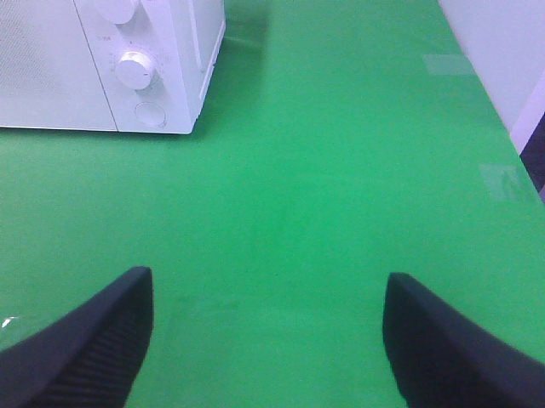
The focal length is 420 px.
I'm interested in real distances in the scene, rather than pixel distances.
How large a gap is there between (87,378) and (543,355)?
1.278 ft

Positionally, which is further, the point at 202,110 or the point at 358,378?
the point at 202,110

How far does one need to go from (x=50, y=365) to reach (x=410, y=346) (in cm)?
7.8

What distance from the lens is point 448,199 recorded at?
1.542 feet

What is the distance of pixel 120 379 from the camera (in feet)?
0.317

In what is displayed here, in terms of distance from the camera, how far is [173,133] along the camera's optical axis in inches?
21.54

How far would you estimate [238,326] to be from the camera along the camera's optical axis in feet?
1.216

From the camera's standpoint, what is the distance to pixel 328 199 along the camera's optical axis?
47.1 cm

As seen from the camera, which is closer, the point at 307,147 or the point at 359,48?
the point at 307,147

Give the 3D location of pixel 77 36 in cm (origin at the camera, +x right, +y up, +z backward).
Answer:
(-19.7, 15.3, -43.1)

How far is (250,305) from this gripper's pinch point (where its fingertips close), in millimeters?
275

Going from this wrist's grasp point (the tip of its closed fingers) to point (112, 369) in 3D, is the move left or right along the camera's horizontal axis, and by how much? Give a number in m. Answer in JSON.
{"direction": "left", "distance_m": 0.034}

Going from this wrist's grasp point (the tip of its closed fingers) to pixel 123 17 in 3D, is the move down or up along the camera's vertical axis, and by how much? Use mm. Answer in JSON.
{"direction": "up", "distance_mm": 191}

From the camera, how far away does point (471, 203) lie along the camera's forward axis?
465mm

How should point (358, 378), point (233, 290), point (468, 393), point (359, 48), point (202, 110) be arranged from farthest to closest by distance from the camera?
point (359, 48) > point (202, 110) > point (233, 290) > point (358, 378) > point (468, 393)

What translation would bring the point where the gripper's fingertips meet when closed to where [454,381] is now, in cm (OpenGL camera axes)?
(3.5, -0.7, 3.6)

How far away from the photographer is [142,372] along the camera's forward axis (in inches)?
13.63

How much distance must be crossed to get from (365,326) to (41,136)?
1.491 feet

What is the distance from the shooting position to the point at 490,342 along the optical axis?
3.35 inches

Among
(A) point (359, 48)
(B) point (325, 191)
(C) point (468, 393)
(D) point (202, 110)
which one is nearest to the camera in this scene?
(C) point (468, 393)

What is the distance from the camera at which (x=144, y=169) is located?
0.504m

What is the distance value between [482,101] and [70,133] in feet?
1.808

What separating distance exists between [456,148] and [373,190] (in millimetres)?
132

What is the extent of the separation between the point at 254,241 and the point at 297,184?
0.093 m

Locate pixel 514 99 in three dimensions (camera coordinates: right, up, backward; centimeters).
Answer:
(30.2, 11.2, -53.9)

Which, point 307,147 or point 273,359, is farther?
point 307,147

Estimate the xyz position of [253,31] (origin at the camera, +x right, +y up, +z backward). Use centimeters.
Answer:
(-3.4, 26.9, -73.1)
